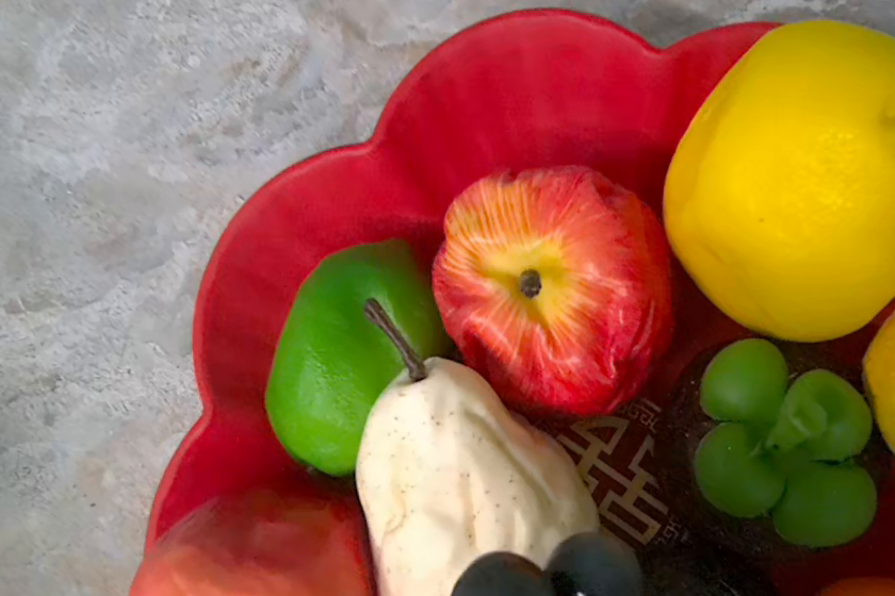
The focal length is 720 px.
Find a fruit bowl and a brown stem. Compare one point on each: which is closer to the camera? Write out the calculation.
Fruit bowl: pixel (547, 87), depth ≈ 21.6 cm
Brown stem: pixel (376, 314), depth ≈ 17.1 cm
Comparison: 17.1 < 21.6
Answer: brown stem
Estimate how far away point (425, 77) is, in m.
0.21
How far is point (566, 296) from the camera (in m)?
0.18
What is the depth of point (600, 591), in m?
0.12
